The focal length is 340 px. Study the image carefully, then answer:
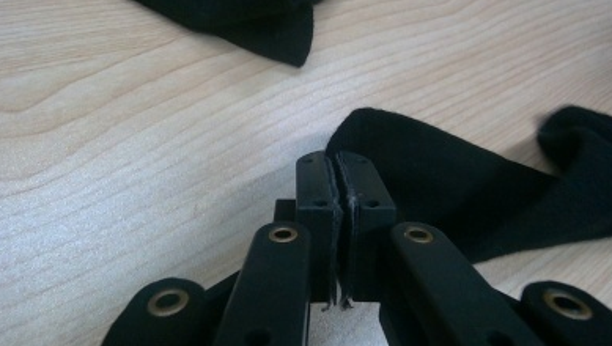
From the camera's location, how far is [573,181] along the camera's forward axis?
0.456 feet

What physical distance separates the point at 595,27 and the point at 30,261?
33.0 centimetres

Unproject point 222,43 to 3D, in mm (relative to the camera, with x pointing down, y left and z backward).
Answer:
(-56, 36, -145)

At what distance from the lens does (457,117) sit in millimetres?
159

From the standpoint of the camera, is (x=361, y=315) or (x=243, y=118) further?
(x=243, y=118)

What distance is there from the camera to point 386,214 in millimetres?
78

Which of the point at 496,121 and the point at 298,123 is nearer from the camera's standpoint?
the point at 298,123

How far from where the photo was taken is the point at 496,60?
0.187m

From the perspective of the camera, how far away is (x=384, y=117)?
0.440ft

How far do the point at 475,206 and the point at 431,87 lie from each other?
0.066m

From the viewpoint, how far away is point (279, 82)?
0.468 ft

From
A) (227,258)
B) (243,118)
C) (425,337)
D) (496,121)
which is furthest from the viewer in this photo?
(496,121)

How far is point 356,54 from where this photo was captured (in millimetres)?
162

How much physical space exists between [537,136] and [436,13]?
3.41 inches

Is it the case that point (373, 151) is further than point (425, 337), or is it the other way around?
point (373, 151)

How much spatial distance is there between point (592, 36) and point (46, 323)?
318 mm

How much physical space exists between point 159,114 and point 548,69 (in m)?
0.208

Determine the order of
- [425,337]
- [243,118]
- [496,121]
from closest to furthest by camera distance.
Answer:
[425,337]
[243,118]
[496,121]

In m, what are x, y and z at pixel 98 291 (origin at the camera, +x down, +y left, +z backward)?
(0.033, 0.058, -0.093)

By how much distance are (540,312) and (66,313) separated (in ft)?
0.355

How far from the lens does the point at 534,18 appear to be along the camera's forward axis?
219 mm

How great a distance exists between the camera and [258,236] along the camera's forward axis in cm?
7.2

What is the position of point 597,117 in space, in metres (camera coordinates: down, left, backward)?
(-0.029, -0.148, -0.175)
